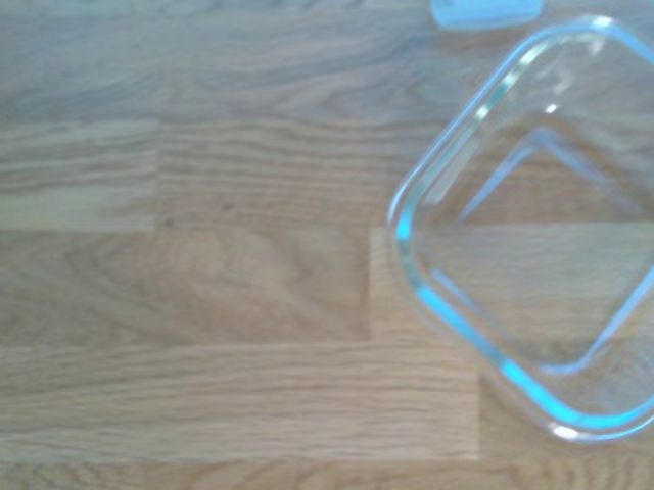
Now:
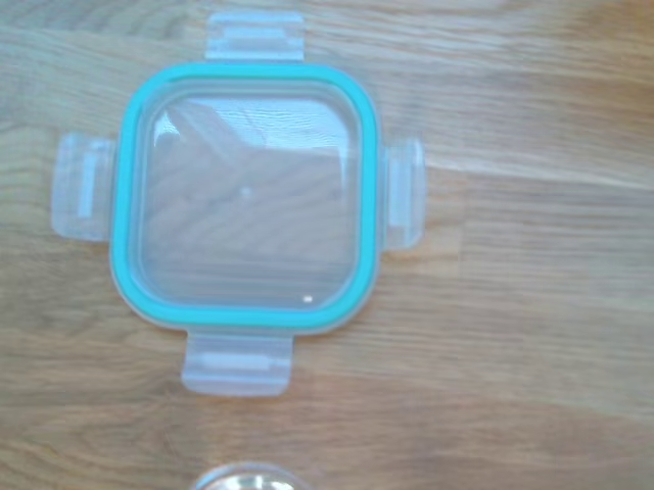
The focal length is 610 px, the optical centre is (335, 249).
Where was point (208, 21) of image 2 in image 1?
out of view
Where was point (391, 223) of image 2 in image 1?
out of view
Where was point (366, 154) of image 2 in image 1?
out of view
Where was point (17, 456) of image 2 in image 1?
[269, 141]
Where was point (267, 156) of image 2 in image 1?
out of view
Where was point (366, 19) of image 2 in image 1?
out of view
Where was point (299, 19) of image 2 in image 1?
out of view
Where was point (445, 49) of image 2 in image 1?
out of view
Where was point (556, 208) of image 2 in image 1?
out of view
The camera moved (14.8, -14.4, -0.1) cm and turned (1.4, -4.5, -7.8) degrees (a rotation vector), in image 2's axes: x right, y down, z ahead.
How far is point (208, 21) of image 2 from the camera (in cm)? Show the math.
Match in image 1: out of view, so can't triangulate
Depth by eye ≈ 31.7 cm
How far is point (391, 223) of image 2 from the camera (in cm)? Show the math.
Match in image 1: out of view, so can't triangulate
Depth by eye ≈ 29.3 cm
